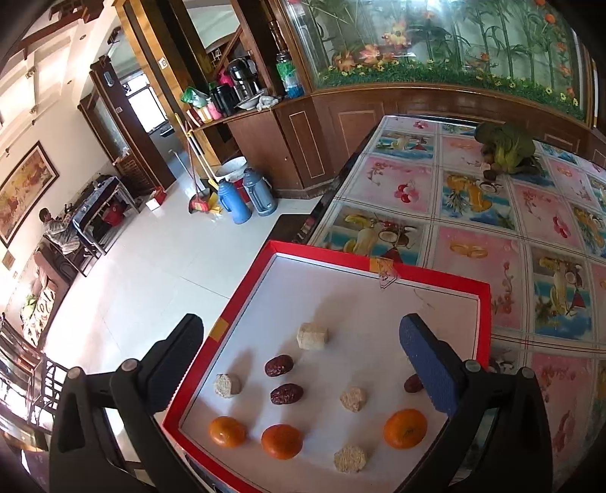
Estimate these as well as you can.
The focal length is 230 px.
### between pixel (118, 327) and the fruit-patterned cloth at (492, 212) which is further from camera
pixel (118, 327)

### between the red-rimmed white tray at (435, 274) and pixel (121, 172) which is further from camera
pixel (121, 172)

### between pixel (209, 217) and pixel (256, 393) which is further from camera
pixel (209, 217)

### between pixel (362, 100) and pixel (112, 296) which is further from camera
pixel (112, 296)

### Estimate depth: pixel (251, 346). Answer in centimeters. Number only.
22.1

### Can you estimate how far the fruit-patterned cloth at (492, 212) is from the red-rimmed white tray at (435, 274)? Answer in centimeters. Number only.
17.0

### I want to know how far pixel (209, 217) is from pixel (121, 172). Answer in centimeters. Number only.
284.3

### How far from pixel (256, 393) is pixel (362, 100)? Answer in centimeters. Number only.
130.3

